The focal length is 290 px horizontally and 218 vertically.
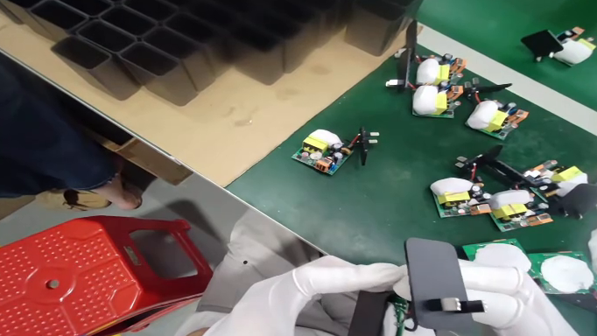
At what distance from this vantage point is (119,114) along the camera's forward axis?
1.132 feet

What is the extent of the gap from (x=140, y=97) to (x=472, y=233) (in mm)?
412

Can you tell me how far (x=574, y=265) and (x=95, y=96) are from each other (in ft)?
1.79

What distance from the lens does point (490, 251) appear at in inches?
10.18

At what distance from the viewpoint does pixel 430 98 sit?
346 mm

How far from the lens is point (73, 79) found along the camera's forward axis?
1.215 feet

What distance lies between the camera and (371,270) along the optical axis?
140 mm

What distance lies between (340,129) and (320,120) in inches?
1.08

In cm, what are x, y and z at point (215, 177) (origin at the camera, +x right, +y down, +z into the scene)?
(-8.7, 1.5, 30.9)

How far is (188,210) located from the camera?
1.07m

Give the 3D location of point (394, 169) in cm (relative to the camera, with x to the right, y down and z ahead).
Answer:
(10.6, 0.3, 32.3)

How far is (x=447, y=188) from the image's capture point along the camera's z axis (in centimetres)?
29.1

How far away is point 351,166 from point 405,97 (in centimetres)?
13.8

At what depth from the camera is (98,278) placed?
0.52 metres

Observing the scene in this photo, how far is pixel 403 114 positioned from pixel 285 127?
0.14m

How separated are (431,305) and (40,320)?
716 millimetres

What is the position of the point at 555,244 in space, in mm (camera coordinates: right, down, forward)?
(274, 107, 291)

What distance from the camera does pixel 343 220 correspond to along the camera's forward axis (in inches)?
11.49
